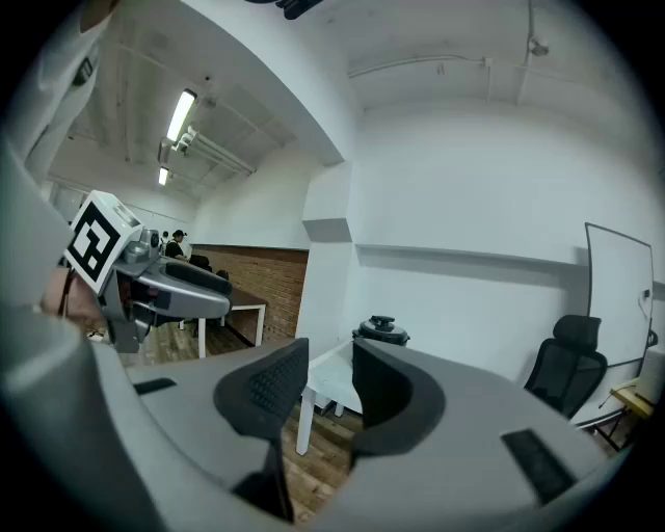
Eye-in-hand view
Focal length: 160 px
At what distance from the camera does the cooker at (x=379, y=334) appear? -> About 639mm from the camera.
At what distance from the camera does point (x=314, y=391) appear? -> About 570mm from the camera.
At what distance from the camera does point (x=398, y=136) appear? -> About 1116mm from the camera.
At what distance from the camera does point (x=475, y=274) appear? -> About 852mm from the camera.
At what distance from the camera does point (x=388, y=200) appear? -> About 1094mm from the camera.
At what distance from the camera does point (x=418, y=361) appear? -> About 69mm from the camera.
